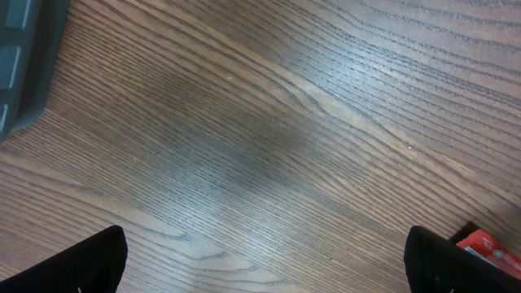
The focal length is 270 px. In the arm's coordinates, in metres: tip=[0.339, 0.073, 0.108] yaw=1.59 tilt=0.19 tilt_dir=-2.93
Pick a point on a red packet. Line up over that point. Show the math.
Red packet: at (480, 243)
Where the gripper would land: (266, 149)
Offset right in the image ≈ 0.180 m
Offset up in the image ≈ -0.075 m
Image right, in the arm's axes = (cos(yaw), sin(yaw)) = (cos(1.59), sin(1.59)) = (-0.019, 1.000)
Image up, in the arm's axes = (-sin(yaw), cos(yaw)) = (-1.000, -0.019)
Move = offset right · image right + offset up · image up = 0.180 · (-0.019, 1.000) + (-0.075) · (-1.000, -0.019) = (0.072, 0.181) m
Target = tip + move = (0.339, 0.073) + (0.072, 0.181) = (0.411, 0.254) m
Length of the move = √(0.072² + 0.181²) = 0.195 m
Already lined up (within 0.02 m)? 0.195 ≥ 0.02, so no
